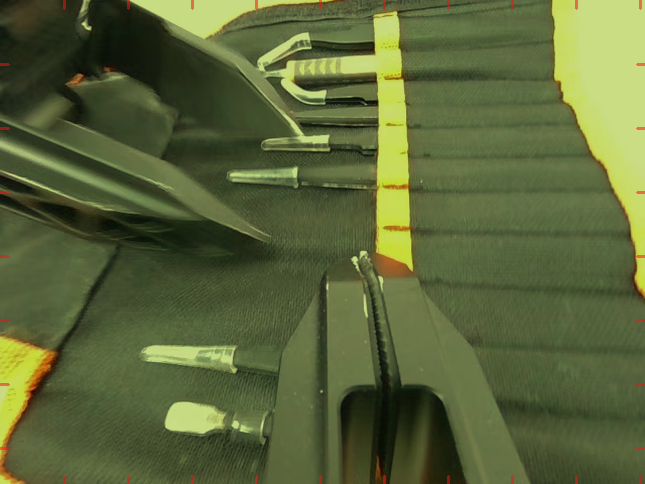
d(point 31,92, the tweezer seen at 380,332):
4.1in
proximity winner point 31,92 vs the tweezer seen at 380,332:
the tweezer seen at 380,332
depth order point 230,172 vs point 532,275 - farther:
point 230,172
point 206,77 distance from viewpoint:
5.4in
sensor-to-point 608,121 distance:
5.5in
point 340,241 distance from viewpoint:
4.8in
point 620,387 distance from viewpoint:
3.5in
